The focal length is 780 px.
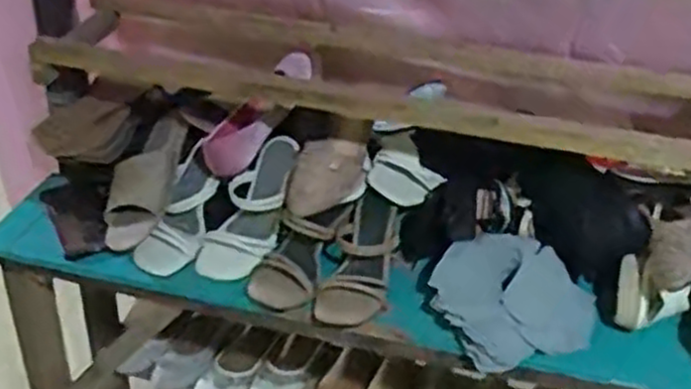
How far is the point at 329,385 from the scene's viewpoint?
1368mm

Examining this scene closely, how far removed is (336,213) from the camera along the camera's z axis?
1.07 metres

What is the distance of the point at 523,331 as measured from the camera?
931 mm

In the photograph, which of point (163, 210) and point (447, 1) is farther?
point (447, 1)

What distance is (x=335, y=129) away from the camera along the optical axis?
114.8 centimetres

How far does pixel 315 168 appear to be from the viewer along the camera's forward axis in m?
1.04

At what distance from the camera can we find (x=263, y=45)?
1.43 metres

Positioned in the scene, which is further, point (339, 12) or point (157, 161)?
point (339, 12)

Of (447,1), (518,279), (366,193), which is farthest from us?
(447,1)

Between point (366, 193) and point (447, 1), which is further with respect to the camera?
point (447, 1)

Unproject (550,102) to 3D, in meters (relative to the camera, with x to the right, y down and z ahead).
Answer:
(0.312, -0.139, 1.179)

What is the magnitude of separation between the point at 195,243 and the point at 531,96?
1.797 feet

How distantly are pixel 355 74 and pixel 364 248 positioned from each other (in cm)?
39.9

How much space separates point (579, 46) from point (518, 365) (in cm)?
50.7

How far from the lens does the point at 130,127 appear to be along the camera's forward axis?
47.31 inches

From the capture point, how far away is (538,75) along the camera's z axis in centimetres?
118.6

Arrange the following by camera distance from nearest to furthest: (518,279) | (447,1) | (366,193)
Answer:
(518,279) < (366,193) < (447,1)

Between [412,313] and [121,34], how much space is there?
63.9cm

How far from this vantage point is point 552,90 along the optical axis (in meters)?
1.18

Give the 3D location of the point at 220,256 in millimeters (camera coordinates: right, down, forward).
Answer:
(-172, 86, 1089)

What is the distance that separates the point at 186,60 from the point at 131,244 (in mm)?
391

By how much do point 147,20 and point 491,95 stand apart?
1.875 feet

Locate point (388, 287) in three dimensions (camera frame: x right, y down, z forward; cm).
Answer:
(5.8, 12.4, 104.1)
